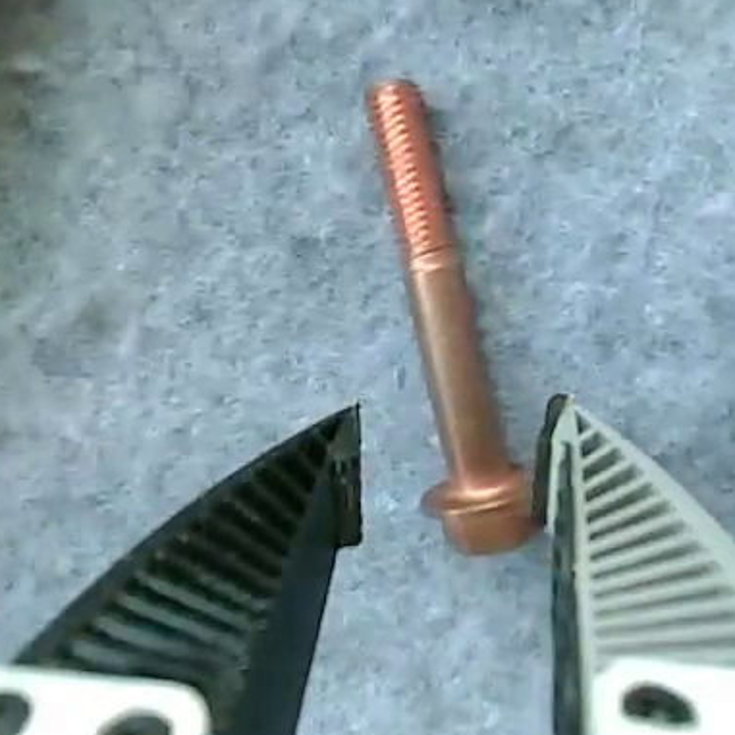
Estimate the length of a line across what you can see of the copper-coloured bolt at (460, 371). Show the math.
Physical size ~ 7.4 cm
Endpoints: (424, 99), (485, 553)
Size in pixels = sqrt((485 - 424)**2 + (553 - 99)**2) = 458 px
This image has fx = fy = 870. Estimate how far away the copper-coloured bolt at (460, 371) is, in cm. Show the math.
Distance = focal length * physical size / size in pixels = 870 * 7.4 / 458 = 14.1 cm
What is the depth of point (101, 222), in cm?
14.9
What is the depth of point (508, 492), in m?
0.14
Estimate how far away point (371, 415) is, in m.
0.15
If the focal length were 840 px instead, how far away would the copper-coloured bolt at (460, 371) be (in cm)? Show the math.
Distance = focal length * physical size / size in pixels = 840 * 7.4 / 458 = 13.6 cm
